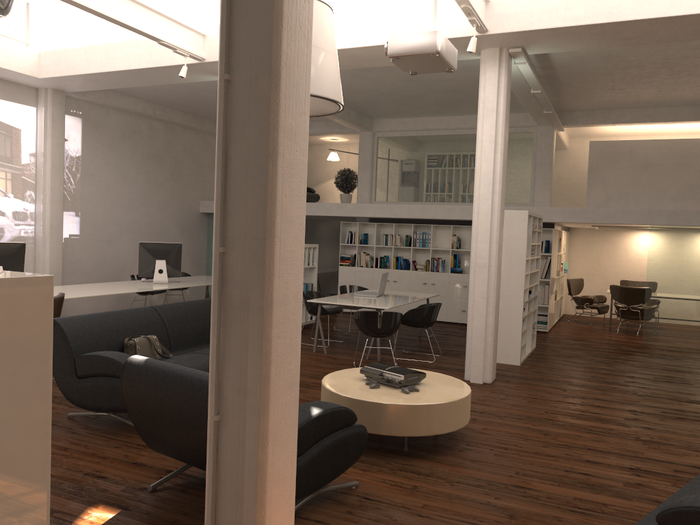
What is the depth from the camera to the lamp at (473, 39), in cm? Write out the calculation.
Opposite edges: (475, 25), (468, 52)
Real span parallel to the image plane ≈ 36.4 cm
Span in the image = sqrt((475 - 468)^2 + (52 - 25)^2) = 28 px
Focal length ≈ 610 px
Depth = focal length * real span / span in the image = 610 * 36.4 / 28 = 793.0 cm
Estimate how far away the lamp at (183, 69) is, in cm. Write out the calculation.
Opposite edges: (187, 57), (180, 77)
Real span parallel to the image plane ≈ 35.4 cm
Span in the image = sqrt((187 - 180)^2 + (77 - 57)^2) = 21 px
Depth = focal length * real span / span in the image = 610 * 35.4 / 21 = 1028.3 cm
